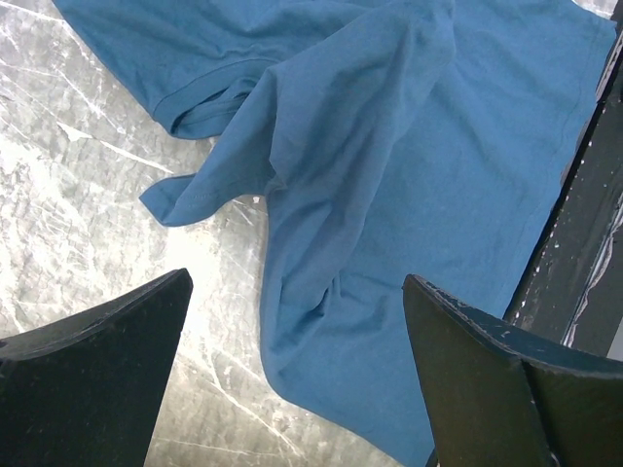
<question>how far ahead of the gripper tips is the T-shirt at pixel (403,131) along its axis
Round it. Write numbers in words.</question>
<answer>fourteen centimetres</answer>
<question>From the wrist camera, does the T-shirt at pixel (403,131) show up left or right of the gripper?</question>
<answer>right</answer>
